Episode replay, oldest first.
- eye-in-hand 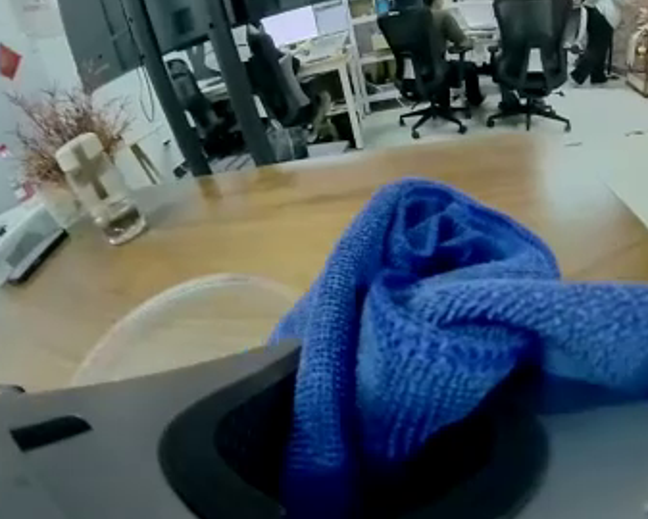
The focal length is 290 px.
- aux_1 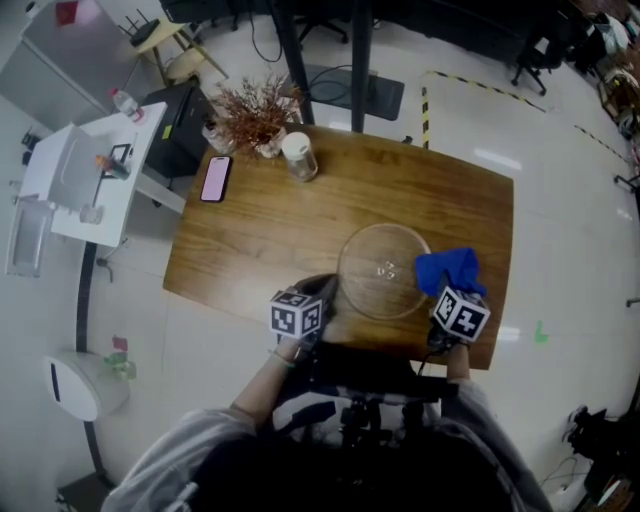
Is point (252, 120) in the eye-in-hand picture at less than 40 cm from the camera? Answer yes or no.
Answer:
No.
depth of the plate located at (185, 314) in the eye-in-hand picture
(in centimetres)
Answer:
26
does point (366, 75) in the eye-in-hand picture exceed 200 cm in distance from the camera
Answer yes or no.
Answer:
Yes.
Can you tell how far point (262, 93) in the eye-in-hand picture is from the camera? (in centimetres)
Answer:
167
